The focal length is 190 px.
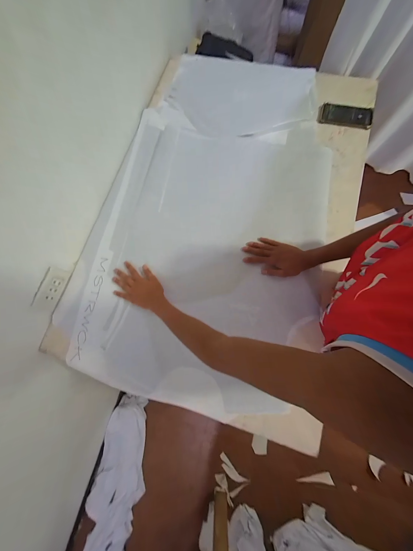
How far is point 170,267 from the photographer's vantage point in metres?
0.57

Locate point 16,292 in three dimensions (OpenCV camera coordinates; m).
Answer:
(-0.481, 0.044, 0.477)

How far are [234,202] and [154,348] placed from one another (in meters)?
0.49

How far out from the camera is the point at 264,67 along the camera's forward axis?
28.14 inches

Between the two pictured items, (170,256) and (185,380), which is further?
(170,256)

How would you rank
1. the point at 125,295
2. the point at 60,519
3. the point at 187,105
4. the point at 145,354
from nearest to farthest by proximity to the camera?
1. the point at 145,354
2. the point at 125,295
3. the point at 187,105
4. the point at 60,519

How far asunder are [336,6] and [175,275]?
181.2 centimetres

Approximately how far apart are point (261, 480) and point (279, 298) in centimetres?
134.8

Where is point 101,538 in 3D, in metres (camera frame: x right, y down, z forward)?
(-0.622, 1.558, 1.114)

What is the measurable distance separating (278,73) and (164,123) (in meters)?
0.47

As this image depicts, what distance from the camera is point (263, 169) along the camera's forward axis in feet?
1.96

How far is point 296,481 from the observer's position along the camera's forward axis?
1129 mm

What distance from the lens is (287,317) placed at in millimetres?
515

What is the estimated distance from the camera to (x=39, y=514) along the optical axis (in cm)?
105.2

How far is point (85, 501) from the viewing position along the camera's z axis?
1152 millimetres

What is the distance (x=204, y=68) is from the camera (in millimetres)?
733

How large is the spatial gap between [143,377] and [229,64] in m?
1.14

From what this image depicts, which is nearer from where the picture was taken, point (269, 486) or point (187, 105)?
point (187, 105)

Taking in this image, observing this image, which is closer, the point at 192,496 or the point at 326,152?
the point at 326,152

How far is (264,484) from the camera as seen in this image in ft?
3.75

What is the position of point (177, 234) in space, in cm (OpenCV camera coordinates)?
(-9.0, -12.7, 58.5)

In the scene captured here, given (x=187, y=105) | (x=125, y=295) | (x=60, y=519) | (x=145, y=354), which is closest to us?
(x=145, y=354)

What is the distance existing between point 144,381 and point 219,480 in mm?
1156
